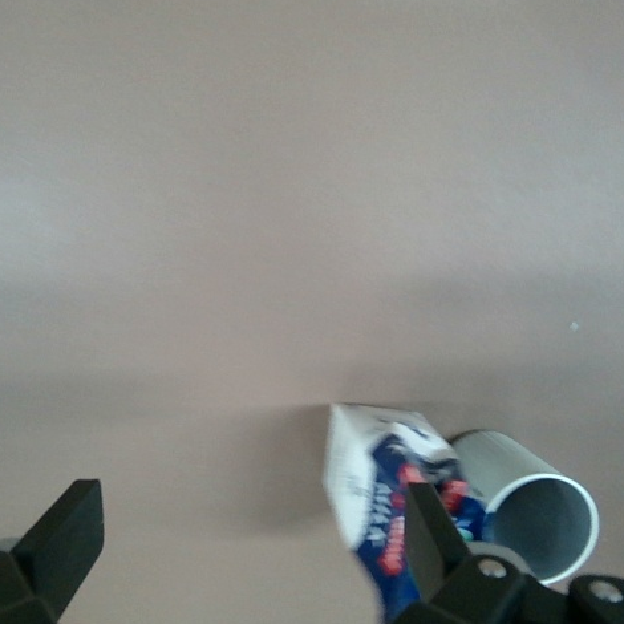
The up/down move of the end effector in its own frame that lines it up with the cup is eleven centimetres down.
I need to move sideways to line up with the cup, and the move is twenty-one centimetres right.
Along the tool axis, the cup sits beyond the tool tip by twenty-three centimetres.
